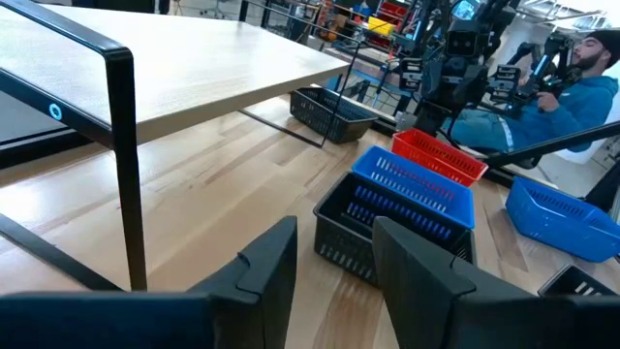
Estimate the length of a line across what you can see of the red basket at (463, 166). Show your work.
Actual span ≈ 15.5 cm
Edge pixels: (393, 135), (480, 176)
Span in the image = √((480 - 393)² + (176 - 135)²) = 96 px
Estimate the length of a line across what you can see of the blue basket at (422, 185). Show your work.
Actual span ≈ 15.7 cm
Edge pixels: (362, 156), (473, 211)
Span in the image = √((473 - 362)² + (211 - 156)²) = 124 px
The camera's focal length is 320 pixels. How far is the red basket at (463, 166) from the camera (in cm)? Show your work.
Distance from the camera = focal length × actual span / span in the image = 320 × 15.5 / 96 = 51.7 cm
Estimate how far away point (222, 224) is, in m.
0.318
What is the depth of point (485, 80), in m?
0.516
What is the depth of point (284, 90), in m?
0.282
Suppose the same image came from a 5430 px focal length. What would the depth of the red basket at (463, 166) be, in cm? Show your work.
Distance from the camera = focal length × actual span / span in the image = 5430 × 15.5 / 96 = 876.7 cm
